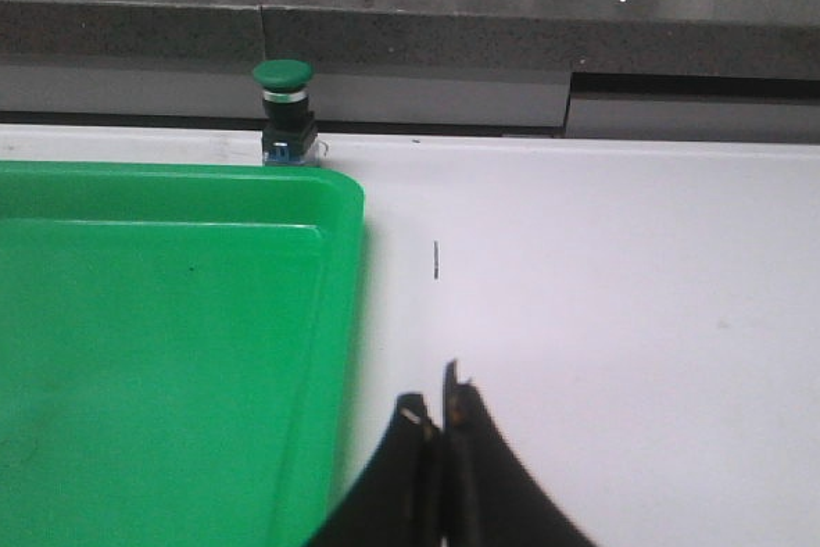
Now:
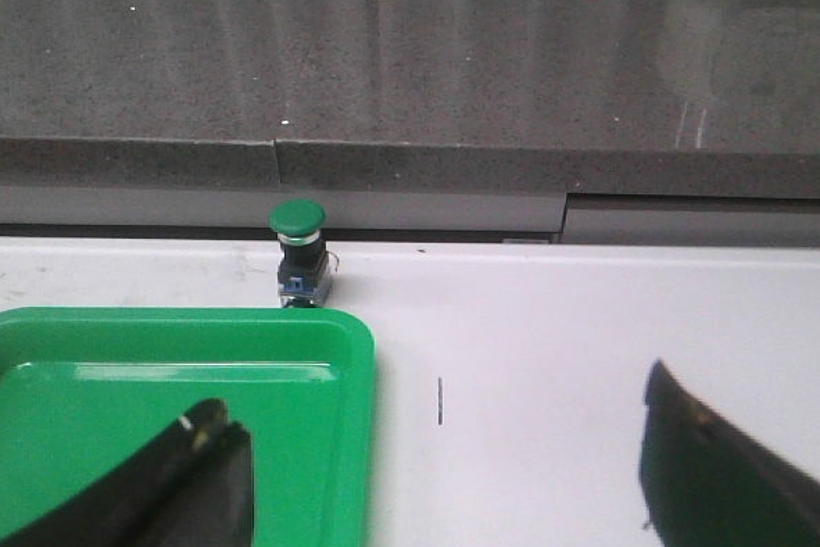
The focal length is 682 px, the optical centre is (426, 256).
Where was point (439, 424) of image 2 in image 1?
[434, 278]
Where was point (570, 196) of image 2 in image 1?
[575, 80]
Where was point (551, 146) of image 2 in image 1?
[555, 17]
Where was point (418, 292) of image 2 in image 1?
[412, 173]
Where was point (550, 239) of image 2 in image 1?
[552, 134]
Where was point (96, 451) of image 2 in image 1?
[54, 294]
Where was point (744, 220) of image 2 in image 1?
[757, 110]
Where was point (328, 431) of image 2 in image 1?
[312, 281]
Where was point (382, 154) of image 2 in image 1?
[375, 24]
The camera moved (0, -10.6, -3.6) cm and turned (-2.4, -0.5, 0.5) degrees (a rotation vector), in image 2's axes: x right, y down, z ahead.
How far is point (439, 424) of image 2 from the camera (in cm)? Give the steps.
Same point in image 1: (434, 278)
Lens distortion: small
Corrected for the turn = (434, 278) rotated by (2.4, 0.5, -0.5) degrees = (440, 249)
Disparity in y = 249 - 424 = -175 px
Pixels from centre = 249 - 256 = -7 px
Depth = (focal length * move down - pixels from centre * move ahead) / disparity = (682 * (-10.6) - (-7) * (-3.6)) / (-175) = (-7229.2 - 25.2) / (-175) = -7254.4 / (-175) = 41.5 cm
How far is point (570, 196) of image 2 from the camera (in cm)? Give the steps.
Same point in image 1: (575, 80)
Lens distortion: small
Corrected for the turn = (575, 80) rotated by (2.4, 0.5, -0.5) degrees = (581, 47)
Disparity in y = 47 - 196 = -149 px
Pixels from centre = 47 - 256 = -209 px
Depth = (focal length * move down - pixels from centre * move ahead) / disparity = (682 * (-10.6) - (-209) * (-3.6)) / (-149) = (-7229.2 - 752.4) / (-149) = -7981.6 / (-149) = 53.6 cm
